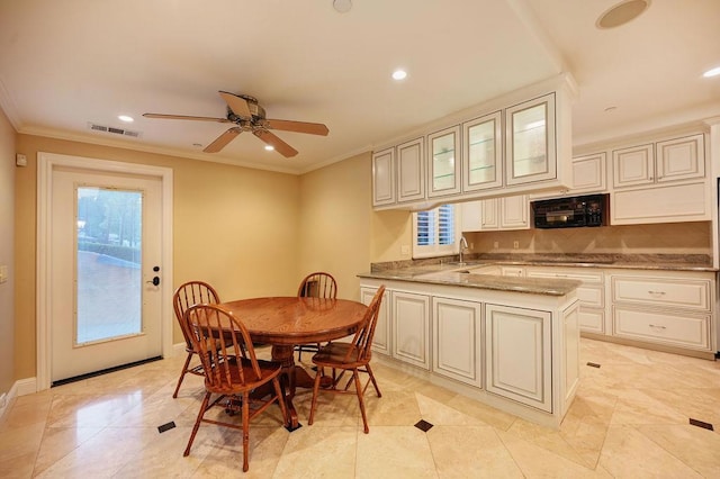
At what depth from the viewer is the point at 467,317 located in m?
2.55

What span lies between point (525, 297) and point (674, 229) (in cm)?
302

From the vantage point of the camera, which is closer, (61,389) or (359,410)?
(359,410)

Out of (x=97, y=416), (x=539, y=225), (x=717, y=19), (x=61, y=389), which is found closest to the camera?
(x=717, y=19)

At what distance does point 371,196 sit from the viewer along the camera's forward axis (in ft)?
11.9

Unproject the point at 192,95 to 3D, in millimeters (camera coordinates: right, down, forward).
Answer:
(-1260, -1091, 2342)

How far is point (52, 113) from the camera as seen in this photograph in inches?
102

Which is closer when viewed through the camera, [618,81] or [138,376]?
[618,81]

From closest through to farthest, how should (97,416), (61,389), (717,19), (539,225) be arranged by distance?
(717,19)
(97,416)
(61,389)
(539,225)

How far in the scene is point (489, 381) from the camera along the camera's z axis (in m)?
2.41

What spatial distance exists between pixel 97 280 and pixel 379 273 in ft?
9.71

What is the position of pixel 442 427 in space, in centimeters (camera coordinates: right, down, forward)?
(57, 130, 214)

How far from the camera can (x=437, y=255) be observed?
4.47 metres

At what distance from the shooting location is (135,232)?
3.43 meters

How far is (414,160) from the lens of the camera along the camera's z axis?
10.7 feet

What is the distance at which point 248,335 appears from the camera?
1.82 m

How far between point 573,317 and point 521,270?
215 cm

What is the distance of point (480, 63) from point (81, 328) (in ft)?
14.1

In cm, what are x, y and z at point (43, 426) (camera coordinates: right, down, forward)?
(-228, 135, 223)

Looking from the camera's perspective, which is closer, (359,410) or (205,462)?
(205,462)

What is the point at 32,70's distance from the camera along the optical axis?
1991 millimetres

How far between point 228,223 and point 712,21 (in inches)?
177

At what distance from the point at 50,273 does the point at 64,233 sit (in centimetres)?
40
